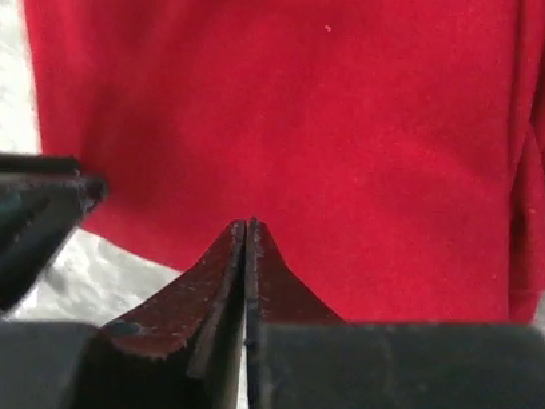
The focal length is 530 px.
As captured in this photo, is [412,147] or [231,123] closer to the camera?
[412,147]

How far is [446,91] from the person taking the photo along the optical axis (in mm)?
182

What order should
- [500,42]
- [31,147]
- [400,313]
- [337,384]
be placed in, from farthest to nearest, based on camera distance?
[31,147] > [400,313] > [500,42] > [337,384]

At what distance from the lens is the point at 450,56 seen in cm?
17.6

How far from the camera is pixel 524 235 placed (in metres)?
0.188

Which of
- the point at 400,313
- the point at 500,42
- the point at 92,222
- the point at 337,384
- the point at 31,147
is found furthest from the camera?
the point at 31,147

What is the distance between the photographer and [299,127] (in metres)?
0.227

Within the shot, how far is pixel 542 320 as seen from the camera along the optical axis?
21.0 cm

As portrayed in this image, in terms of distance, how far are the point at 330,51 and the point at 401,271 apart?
0.097 metres

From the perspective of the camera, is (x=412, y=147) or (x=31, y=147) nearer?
(x=412, y=147)

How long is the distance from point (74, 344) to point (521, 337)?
2.9cm

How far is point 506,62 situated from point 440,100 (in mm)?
26

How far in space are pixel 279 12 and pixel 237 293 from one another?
0.463ft

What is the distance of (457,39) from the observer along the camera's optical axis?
0.564ft

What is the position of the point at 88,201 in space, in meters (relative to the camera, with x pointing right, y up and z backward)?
(-0.093, 0.002, -0.263)

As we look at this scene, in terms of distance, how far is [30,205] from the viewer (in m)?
0.237

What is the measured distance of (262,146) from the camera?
9.55 inches

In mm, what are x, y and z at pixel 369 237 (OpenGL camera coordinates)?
(42, -14, -229)

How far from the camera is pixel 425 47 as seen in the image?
0.590 feet

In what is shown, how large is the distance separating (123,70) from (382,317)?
18.1 cm

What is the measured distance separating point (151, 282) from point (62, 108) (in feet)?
0.430

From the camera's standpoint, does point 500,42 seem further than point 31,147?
No

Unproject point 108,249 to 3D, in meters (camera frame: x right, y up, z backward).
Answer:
(-0.117, -0.032, -0.377)
